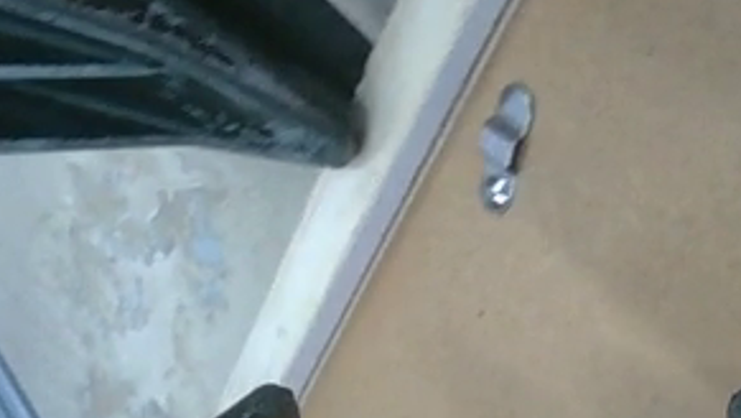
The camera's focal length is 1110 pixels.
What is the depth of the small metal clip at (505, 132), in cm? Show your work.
Physical span ≈ 2.2 cm
Edge pixels: (487, 208), (517, 84)
Span in the image = √((517 − 487)² + (208 − 84)²) = 128 px
Distance from the camera = focal length × physical span ÷ span in the image = 1110 × 2.2 ÷ 128 = 19.1 cm
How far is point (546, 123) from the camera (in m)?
0.17
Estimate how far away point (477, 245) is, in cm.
19.3
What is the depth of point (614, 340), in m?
0.17
